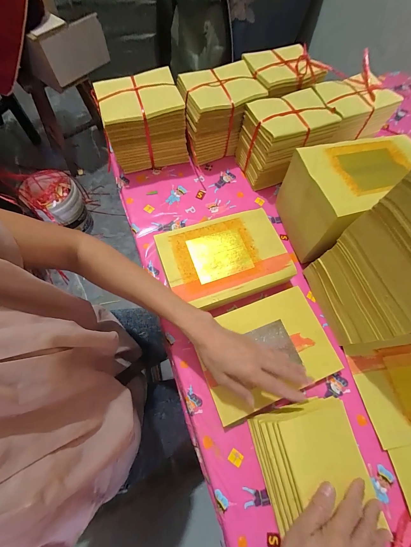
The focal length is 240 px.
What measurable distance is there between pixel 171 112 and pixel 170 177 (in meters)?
0.14

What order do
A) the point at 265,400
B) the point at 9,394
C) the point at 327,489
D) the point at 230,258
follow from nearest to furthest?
the point at 9,394 → the point at 327,489 → the point at 265,400 → the point at 230,258

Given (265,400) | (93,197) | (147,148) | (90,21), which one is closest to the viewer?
(265,400)

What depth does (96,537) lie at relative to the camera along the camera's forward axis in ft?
2.58

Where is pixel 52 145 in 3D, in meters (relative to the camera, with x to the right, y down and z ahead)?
(-1.014, -0.854, 1.572)

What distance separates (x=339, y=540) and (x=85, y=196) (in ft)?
5.38

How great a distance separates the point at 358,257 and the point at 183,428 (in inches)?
19.35

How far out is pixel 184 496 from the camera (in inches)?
35.85

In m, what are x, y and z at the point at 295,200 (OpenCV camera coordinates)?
(0.177, -0.144, 0.467)

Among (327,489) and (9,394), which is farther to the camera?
(327,489)

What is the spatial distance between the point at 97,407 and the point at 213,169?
541 millimetres

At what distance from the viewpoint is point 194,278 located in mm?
428

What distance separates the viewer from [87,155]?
1589 mm

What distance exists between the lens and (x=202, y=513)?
2.404 feet

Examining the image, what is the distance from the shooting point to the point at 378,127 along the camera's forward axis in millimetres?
540

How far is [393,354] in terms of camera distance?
0.44 metres

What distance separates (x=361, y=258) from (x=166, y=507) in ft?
3.62

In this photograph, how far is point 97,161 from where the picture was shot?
1.60 meters

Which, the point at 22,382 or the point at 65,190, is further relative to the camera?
the point at 65,190

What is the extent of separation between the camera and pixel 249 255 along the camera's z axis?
17.73 inches

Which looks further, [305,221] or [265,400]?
[305,221]

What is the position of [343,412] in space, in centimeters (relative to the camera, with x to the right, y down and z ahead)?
(20.1, 20.3, 34.6)

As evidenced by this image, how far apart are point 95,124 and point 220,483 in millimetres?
1849
